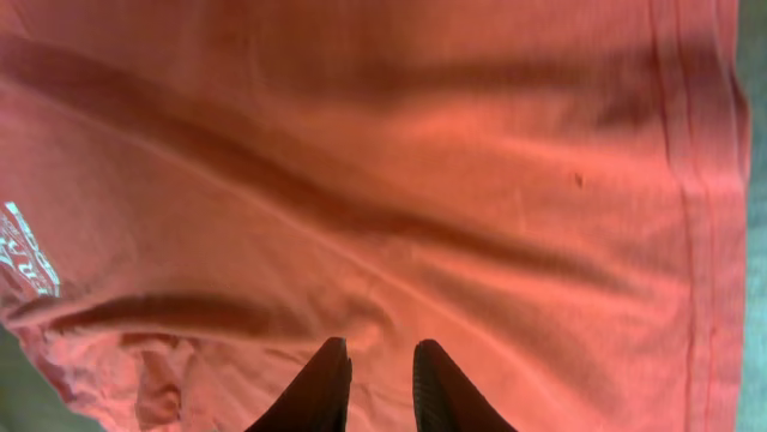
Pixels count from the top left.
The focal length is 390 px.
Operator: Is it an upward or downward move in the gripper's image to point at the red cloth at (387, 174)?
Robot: up
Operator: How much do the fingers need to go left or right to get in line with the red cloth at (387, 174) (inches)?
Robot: 0.1 inches to the right
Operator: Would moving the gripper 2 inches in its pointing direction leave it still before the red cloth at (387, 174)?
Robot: yes
